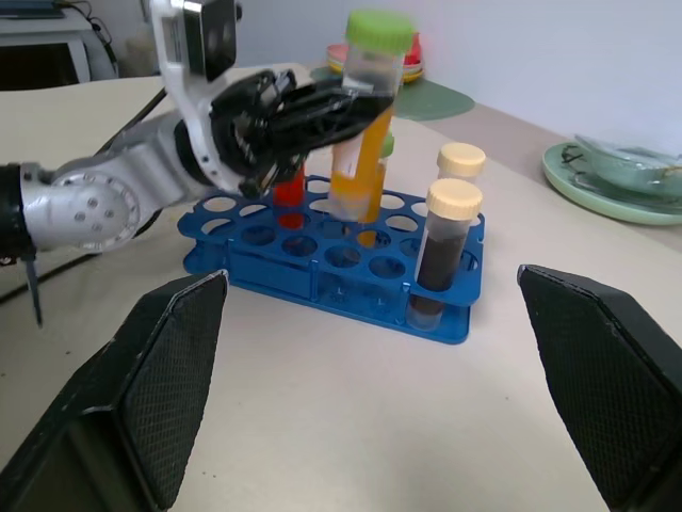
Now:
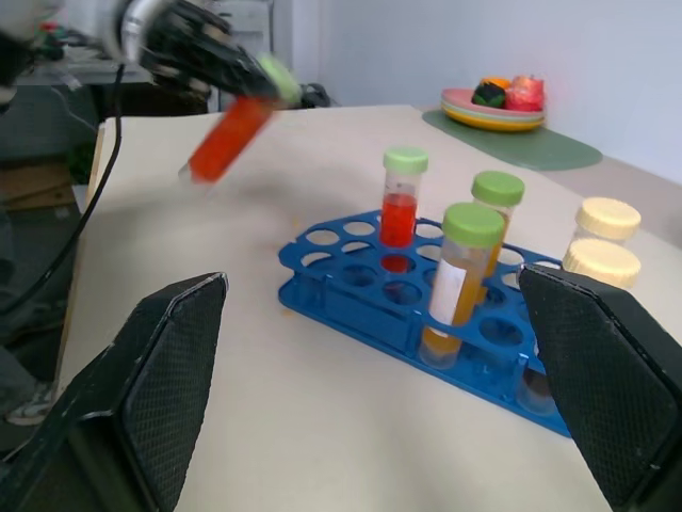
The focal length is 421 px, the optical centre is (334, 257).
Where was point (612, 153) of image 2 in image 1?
[482, 99]
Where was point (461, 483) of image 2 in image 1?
[367, 397]
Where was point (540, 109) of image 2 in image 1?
[418, 61]
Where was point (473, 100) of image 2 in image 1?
hidden
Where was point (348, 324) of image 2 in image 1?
[256, 282]
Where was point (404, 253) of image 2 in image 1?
[298, 210]
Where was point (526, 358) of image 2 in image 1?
[409, 286]
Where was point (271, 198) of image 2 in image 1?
hidden
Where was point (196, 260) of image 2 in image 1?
hidden
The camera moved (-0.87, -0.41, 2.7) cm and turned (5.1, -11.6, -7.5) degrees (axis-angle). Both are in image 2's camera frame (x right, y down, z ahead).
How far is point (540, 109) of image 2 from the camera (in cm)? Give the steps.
In image 1: (418, 61)
Lens distortion: small
With the camera's turn undone = (418, 61) rotated by (-5.1, 11.6, 7.5) degrees = (531, 112)
Disparity in x = 531 - 540 = -9 px, too small to triangulate
Estimated depth ~ 76.8 cm
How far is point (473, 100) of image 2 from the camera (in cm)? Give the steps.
In image 1: hidden, so can't triangulate
Estimated depth ~ 77.3 cm
